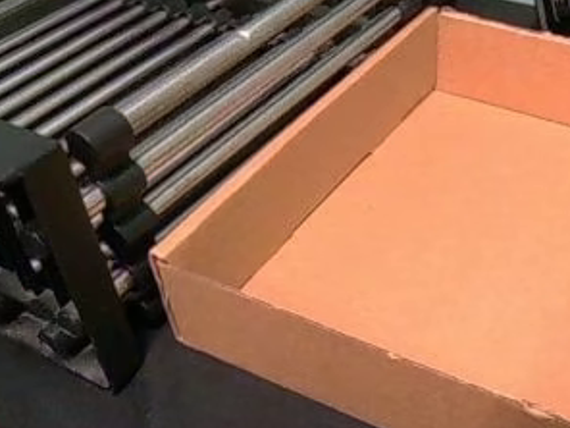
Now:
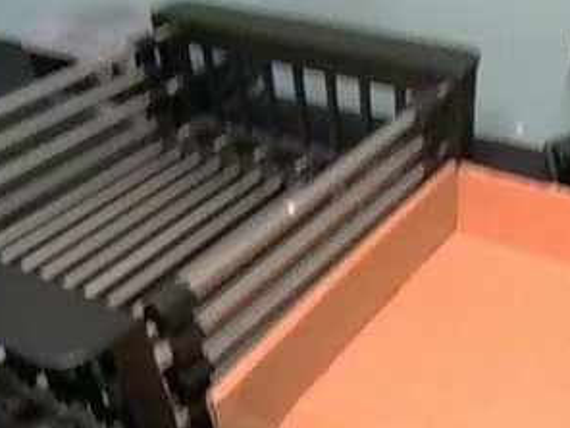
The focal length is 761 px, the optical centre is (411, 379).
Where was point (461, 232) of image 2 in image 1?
[441, 89]
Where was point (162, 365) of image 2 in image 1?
[93, 211]
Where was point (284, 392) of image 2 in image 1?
[241, 256]
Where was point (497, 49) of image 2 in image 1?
out of view
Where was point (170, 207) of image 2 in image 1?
[109, 59]
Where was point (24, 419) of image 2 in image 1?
out of view
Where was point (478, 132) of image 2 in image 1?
out of view
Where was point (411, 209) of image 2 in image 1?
[385, 53]
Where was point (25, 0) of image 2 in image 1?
out of view
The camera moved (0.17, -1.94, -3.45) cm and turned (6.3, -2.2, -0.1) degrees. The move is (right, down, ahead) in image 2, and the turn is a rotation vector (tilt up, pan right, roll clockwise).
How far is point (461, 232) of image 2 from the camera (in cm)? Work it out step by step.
In image 1: (441, 89)
Lens distortion: small
With the camera's turn undone = (441, 89) rotated by (-6.3, 2.2, 0.1) degrees = (469, 181)
Disparity in y = 181 - 232 = -51 px
Pixels from centre = 181 - 379 = -198 px
Depth = (focal length · move down - pixels from centre · move ahead) / disparity = (761 · (-1.94) - (-198) · (-3.45)) / (-51) = (-1476.34 - 683.1) / (-51) = -2159.44 / (-51) = 42.3 cm
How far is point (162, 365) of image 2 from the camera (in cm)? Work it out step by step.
In image 1: (93, 211)
Lens distortion: small
With the camera's turn undone = (93, 211) rotated by (-6.3, 2.2, 0.1) degrees = (132, 298)
Disparity in y = 298 - 365 = -67 px
Pixels from centre = 298 - 379 = -81 px
Depth = (focal length · move down - pixels from centre · move ahead) / disparity = (761 · (-1.94) - (-81) · (-3.45)) / (-67) = (-1476.34 - 279.45) / (-67) = -1755.79 / (-67) = 26.2 cm
